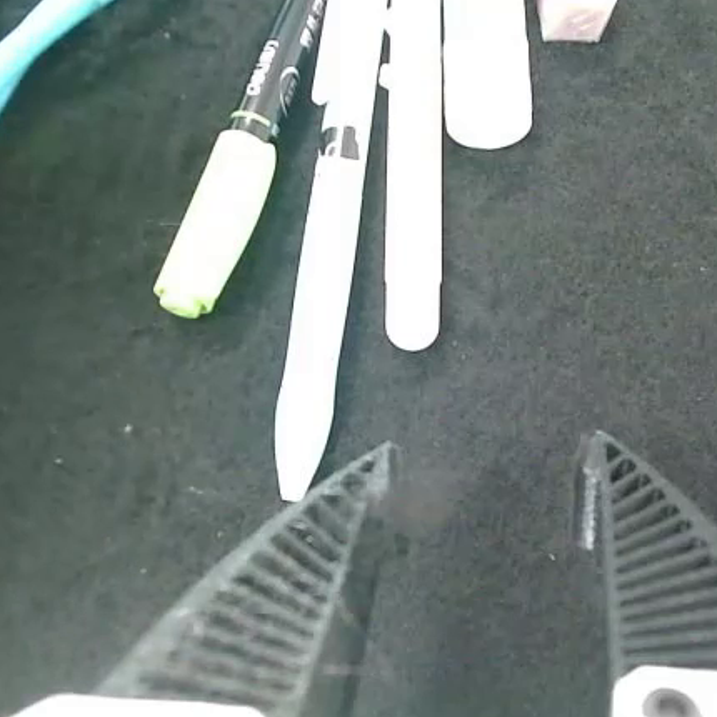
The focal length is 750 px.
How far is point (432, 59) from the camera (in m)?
0.175
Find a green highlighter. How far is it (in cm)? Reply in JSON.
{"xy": [215, 224], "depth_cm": 15.8}
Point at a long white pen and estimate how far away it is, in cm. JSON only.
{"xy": [327, 257], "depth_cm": 16.1}
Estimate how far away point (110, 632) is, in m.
0.142
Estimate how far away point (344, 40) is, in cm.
17.2
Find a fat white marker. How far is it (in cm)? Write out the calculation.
Location: (489, 59)
Edges: (444, 61), (529, 61)
Apparent size = 529 − 444 = 85 px
True size ≈ 2.0 cm
Distance = focal length × true size ÷ apparent size = 750 × 2.0 ÷ 85 = 17.6 cm
